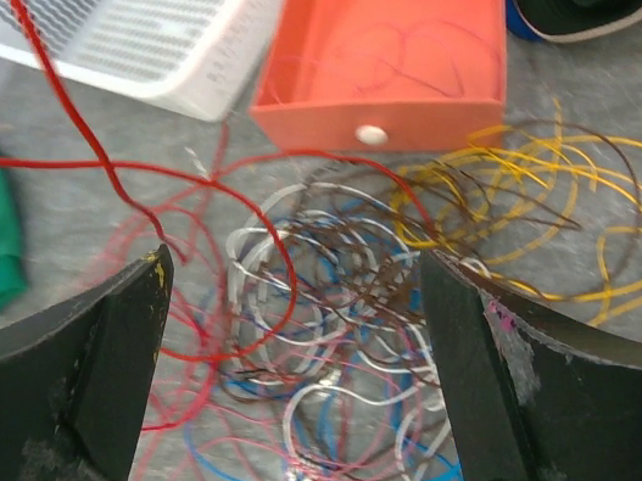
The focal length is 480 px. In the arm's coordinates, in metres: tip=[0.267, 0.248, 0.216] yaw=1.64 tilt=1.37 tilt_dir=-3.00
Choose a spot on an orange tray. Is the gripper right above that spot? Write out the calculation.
Orange tray: at (389, 54)
Going straight down, the gripper lands at: (399, 360)
Offset right in the picture: about 0.018 m (measured in the arm's xy plane; from this camera angle, the point appears left of the landing spot)
Offset up in the picture: about 0.260 m
Picture right, in the arm's axes = (cos(yaw), sin(yaw)) = (cos(1.64), sin(1.64)) = (-0.069, 0.998)
Picture up, in the arm's axes = (-sin(yaw), cos(yaw)) = (-0.998, -0.069)
Move = offset right * picture right + offset up * picture up = 0.018 * (-0.069, 0.998) + 0.260 * (-0.998, -0.069) = (-0.261, 0.000) m
New position = tip + move = (0.267, 0.248) + (-0.261, 0.000) = (0.006, 0.248) m
Distance to move = sqrt((-0.261)^2 + 0.000^2) = 0.261 m
Lined up (within 0.02 m)? 0.261 >= 0.02, so no
